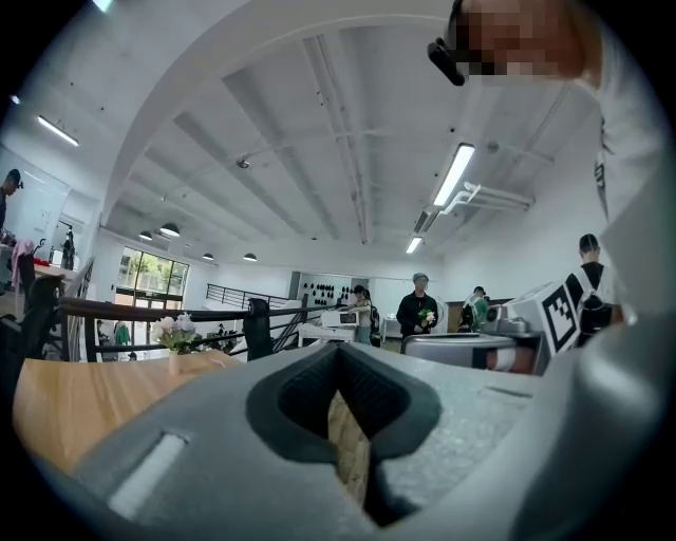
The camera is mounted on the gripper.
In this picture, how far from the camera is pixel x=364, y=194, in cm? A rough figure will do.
320 centimetres
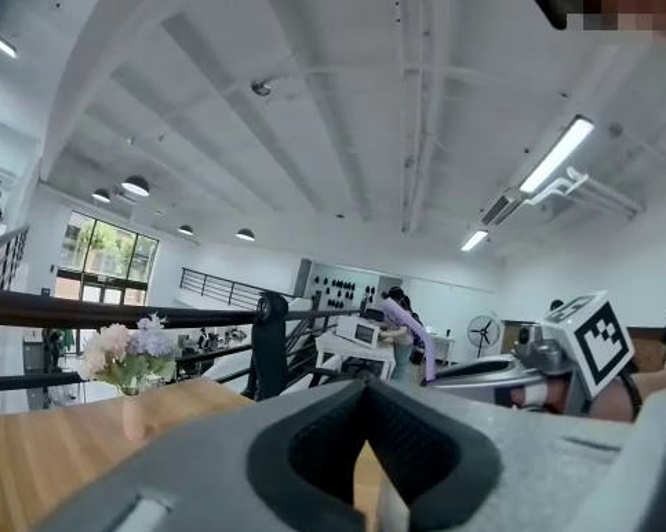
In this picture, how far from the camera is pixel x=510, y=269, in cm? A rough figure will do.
442 centimetres
